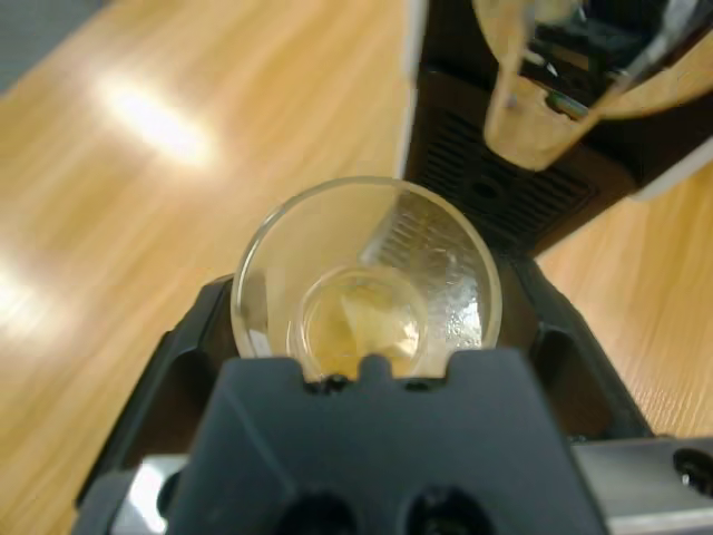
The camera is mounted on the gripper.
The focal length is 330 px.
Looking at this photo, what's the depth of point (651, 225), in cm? 24.6 centimetres
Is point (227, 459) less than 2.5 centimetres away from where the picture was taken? No
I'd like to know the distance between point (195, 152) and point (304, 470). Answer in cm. 26.4 centimetres
